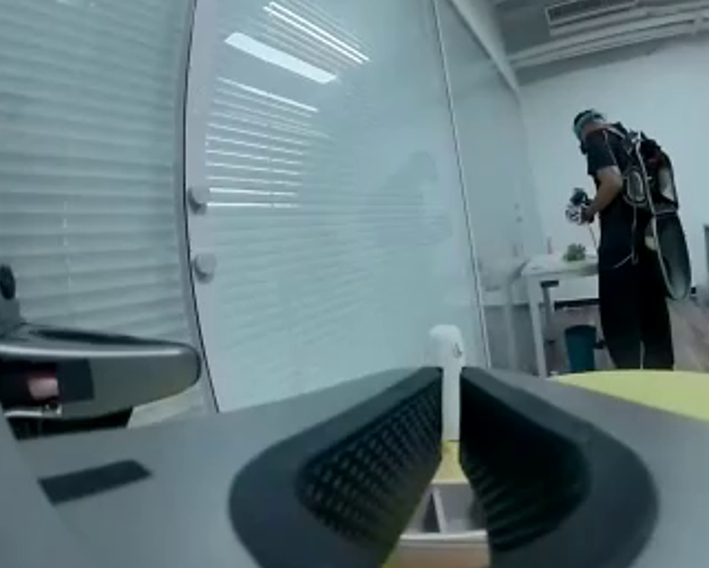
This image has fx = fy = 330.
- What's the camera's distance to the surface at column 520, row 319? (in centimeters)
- around 193.2 cm
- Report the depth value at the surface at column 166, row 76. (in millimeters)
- around 427 mm
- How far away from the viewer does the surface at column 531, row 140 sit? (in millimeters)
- around 2735 mm
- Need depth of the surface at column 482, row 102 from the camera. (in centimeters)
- around 162.7 cm
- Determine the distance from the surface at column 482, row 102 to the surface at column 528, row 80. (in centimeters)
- around 172.1 cm
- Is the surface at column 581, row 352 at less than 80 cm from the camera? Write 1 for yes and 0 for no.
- 0
